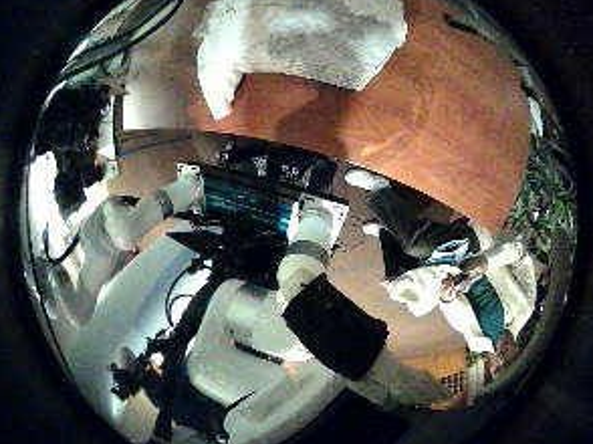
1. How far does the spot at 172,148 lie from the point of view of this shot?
Around 125.3 cm.
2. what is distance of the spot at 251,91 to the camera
Around 24.4 cm.
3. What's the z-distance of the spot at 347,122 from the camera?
Around 23.7 cm.
